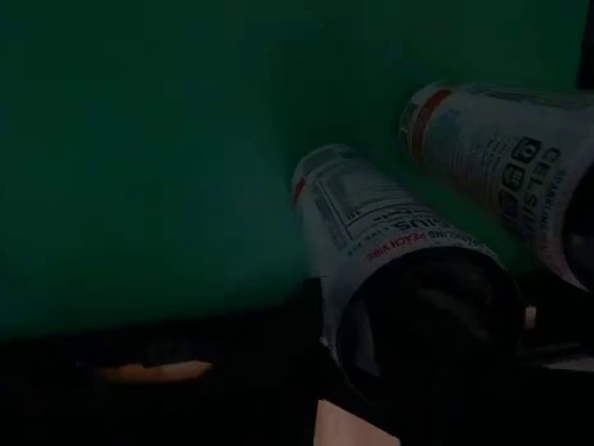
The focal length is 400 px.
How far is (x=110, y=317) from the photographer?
0.900 feet

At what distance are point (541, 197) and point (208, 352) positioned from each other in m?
0.221

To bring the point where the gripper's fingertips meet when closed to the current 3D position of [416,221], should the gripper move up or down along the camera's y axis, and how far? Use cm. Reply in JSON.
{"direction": "up", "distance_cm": 2.1}

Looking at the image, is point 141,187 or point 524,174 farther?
point 141,187

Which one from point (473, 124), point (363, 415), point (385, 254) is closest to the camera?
point (385, 254)

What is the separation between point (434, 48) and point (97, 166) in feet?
0.684

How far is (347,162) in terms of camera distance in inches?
7.61

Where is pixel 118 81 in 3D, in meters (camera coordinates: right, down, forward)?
(-0.098, -0.078, 0.222)

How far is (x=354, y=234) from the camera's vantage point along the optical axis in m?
0.118

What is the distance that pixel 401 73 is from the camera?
0.765 feet

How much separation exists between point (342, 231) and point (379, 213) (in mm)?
13

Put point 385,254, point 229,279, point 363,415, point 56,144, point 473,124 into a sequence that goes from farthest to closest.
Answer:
1. point 229,279
2. point 56,144
3. point 363,415
4. point 473,124
5. point 385,254

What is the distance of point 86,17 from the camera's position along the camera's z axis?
21.0 centimetres

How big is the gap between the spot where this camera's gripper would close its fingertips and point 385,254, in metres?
0.017

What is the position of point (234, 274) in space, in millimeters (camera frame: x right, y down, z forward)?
(-42, 35, 271)

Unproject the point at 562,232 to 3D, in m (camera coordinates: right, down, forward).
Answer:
(0.071, 0.002, 0.105)

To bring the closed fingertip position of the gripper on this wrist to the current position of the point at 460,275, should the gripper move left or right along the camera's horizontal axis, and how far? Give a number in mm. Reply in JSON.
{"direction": "right", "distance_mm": 30}

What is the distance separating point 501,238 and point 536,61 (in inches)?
4.58

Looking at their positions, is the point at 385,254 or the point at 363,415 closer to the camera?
the point at 385,254

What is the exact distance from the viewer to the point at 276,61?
225 millimetres

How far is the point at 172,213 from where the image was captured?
9.91 inches

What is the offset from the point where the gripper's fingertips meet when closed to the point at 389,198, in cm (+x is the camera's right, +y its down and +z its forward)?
(1.8, -2.8, 2.2)

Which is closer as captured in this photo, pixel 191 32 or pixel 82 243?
pixel 191 32

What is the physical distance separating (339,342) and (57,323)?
0.804 ft

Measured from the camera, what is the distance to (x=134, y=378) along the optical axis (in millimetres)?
286

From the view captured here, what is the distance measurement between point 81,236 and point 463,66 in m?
0.254

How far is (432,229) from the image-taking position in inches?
4.22
